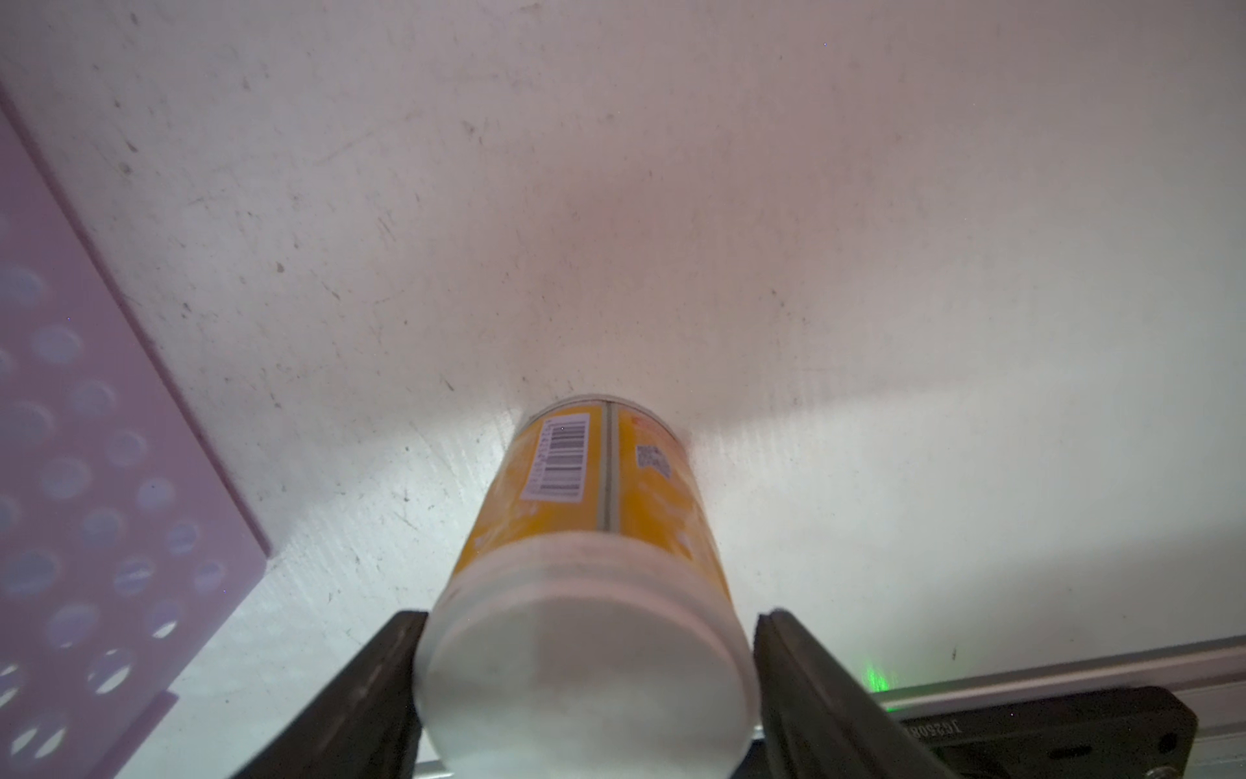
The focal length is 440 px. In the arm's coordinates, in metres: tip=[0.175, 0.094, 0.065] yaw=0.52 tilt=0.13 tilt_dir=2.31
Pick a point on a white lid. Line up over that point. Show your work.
White lid: at (586, 674)
Going straight down, the gripper lands at: (604, 637)
Gap right in the image ≈ -0.003 m
Gap up in the image ≈ 0.007 m (measured parallel to the ground, though from here the point appears below the landing spot)
Image right, in the arm's axes = (cos(yaw), sin(yaw)) = (cos(0.52), sin(0.52)) = (0.868, 0.497)
Image up, in the arm's axes = (-sin(yaw), cos(yaw)) = (-0.497, 0.868)
Move = gap right × image right + gap up × image up = -0.003 × (0.868, 0.497) + 0.007 × (-0.497, 0.868) = (-0.006, 0.005) m
Target = tip + move = (0.175, 0.094) + (-0.006, 0.005) = (0.169, 0.099) m
Distance to move = √((-0.006)² + 0.005²) = 0.008 m
Lined up before moving (within 0.02 m)? 0.008 < 0.02, so yes
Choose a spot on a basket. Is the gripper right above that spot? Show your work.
Basket: at (101, 472)
Going straight down, the gripper lands at: (604, 637)
Gap right in the image ≈ -0.140 m
Gap up in the image ≈ 0.019 m
Image right, in the arm's axes = (cos(yaw), sin(yaw)) = (cos(0.52), sin(0.52)) = (0.868, 0.497)
Image up, in the arm's axes = (-sin(yaw), cos(yaw)) = (-0.497, 0.868)
Move = gap right × image right + gap up × image up = -0.140 × (0.868, 0.497) + 0.019 × (-0.497, 0.868) = (-0.131, -0.053) m
Target = tip + move = (0.175, 0.094) + (-0.131, -0.053) = (0.044, 0.041) m
Distance to move = √((-0.131)² + (-0.053)²) = 0.141 m
Lined up (within 0.02 m)? 0.141 ≥ 0.02, so no
